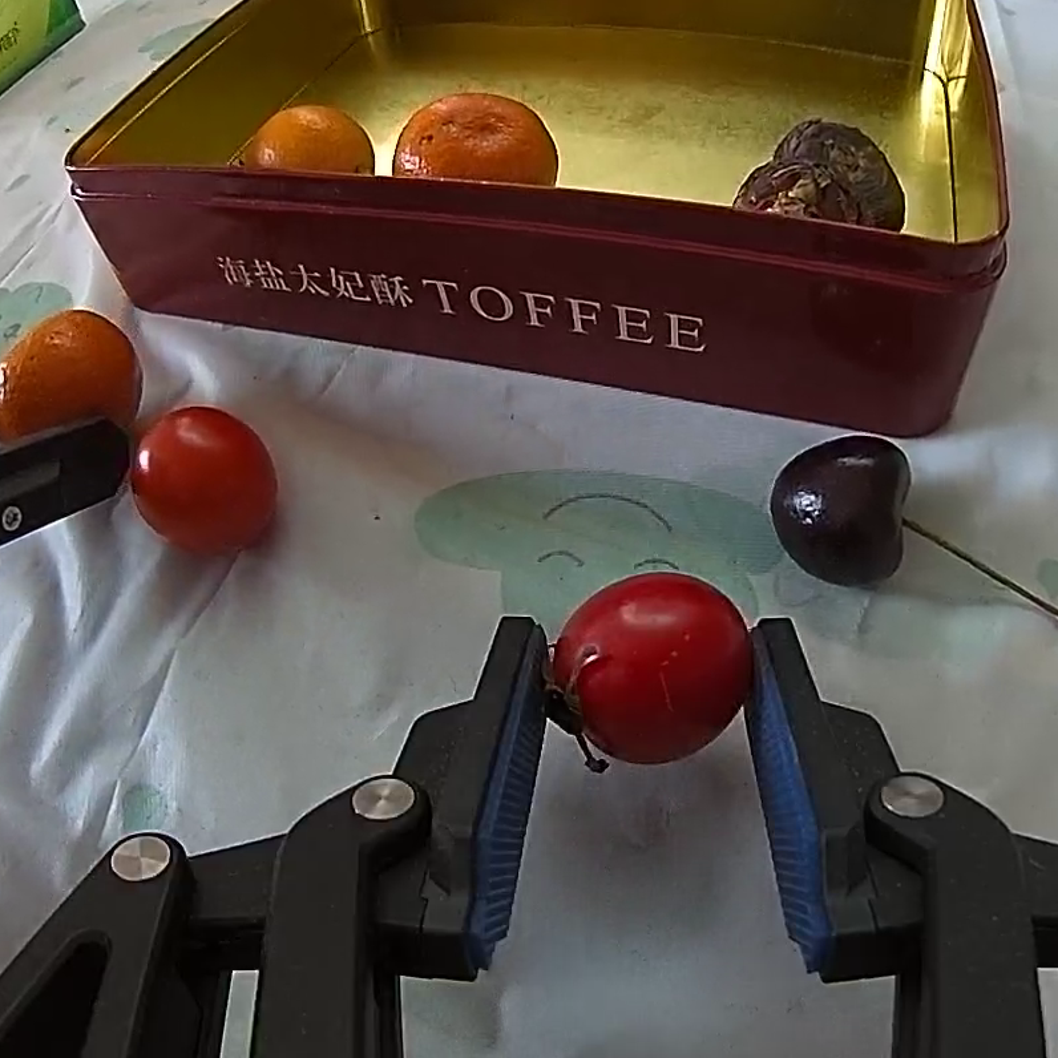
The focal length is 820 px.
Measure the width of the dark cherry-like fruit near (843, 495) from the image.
The breadth of the dark cherry-like fruit near (843, 495) is about 24 millimeters.
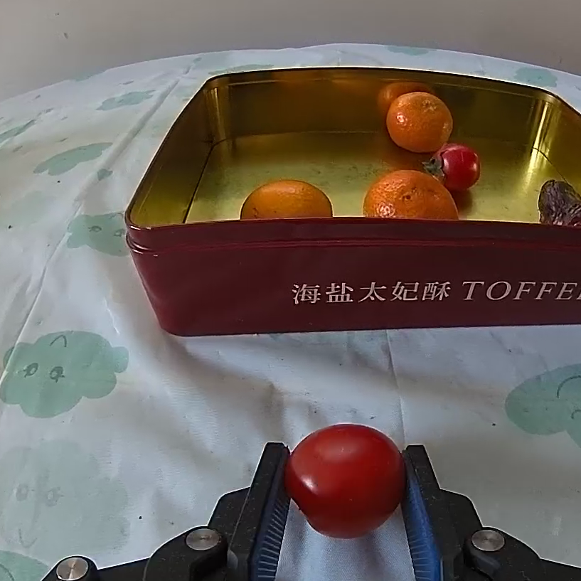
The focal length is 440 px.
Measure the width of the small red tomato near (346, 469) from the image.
The breadth of the small red tomato near (346, 469) is about 28 millimeters.
